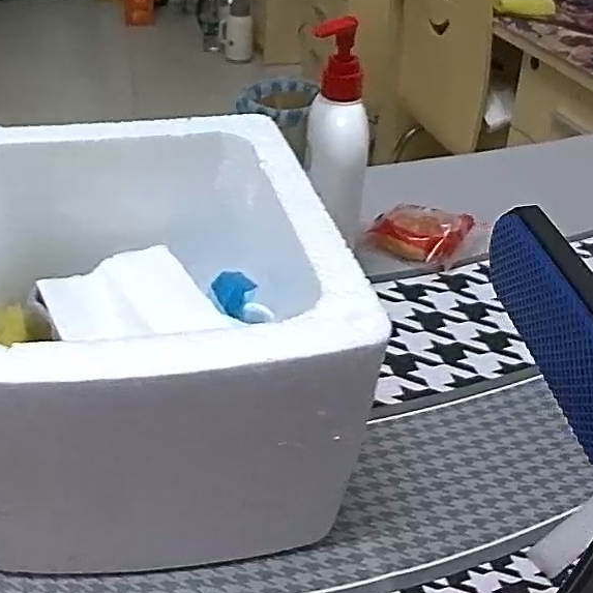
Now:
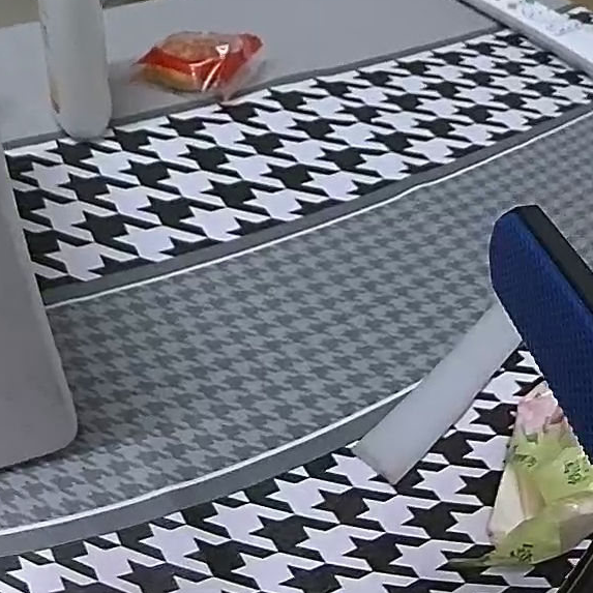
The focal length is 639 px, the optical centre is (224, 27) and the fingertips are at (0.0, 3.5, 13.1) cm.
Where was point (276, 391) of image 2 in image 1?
[476, 508]
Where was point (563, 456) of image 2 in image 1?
out of view
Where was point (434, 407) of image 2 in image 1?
[586, 526]
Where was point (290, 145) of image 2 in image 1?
[494, 314]
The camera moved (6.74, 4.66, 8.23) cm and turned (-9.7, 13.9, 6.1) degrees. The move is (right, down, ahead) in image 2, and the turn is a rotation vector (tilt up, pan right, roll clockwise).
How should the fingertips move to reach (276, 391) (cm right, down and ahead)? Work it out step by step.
Same point in image 1: (476, 508)
Lens distortion: too large to triangulate
Depth by eye: about 22.9 cm
Right of the camera: about 2.1 cm
Down from the camera: about 14.8 cm
Offset = (right, down, depth) - fingertips = (2.1, 14.8, 22.9) - (0.0, 3.5, 13.1) = (2.1, 11.3, 9.8) cm
Between the fingers? no
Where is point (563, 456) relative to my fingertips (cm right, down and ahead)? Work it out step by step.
Same point in image 1: out of view, so can't triangulate
Depth by eye: about 16.5 cm
Right of the camera: about 12.1 cm
Down from the camera: about 15.3 cm
Offset = (right, down, depth) - fingertips = (12.1, 15.3, 16.5) - (0.0, 3.5, 13.1) = (12.1, 11.8, 3.4) cm
Between the fingers? no
